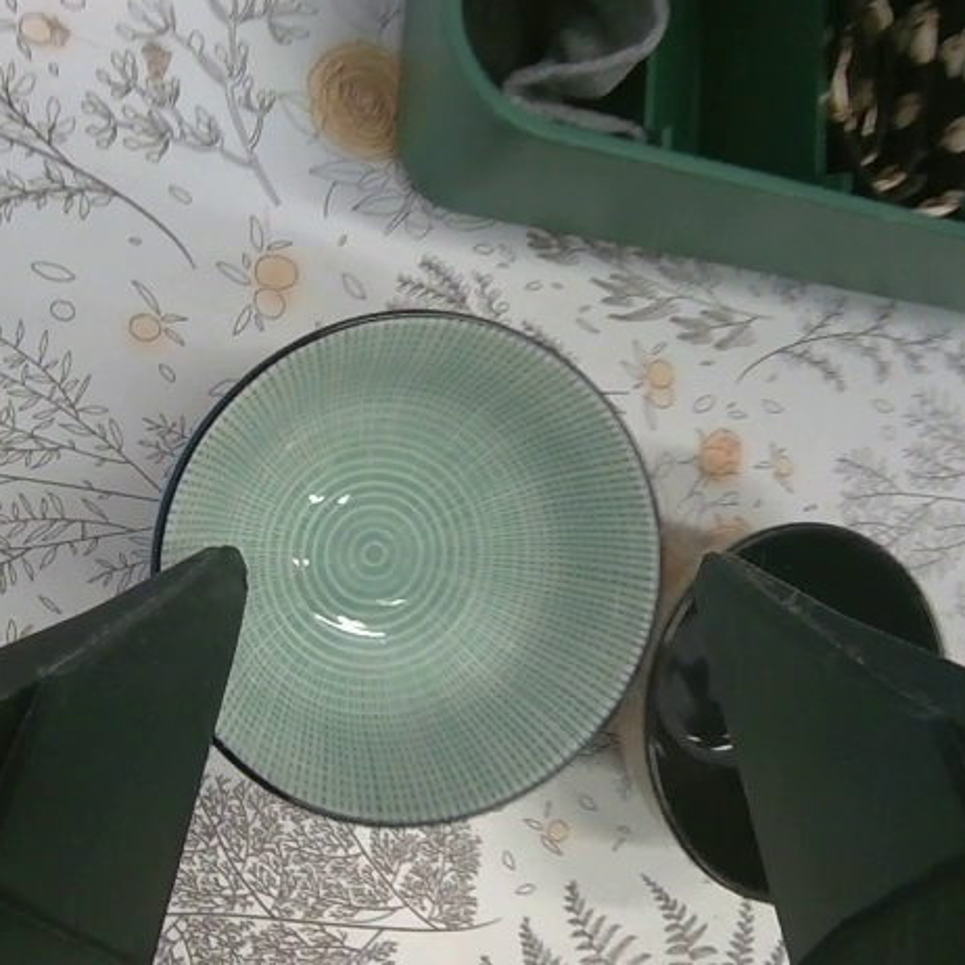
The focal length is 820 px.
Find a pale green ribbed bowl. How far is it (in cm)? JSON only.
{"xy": [431, 493], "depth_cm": 22.2}
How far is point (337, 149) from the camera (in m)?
0.26
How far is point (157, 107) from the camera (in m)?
0.24
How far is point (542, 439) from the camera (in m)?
0.21
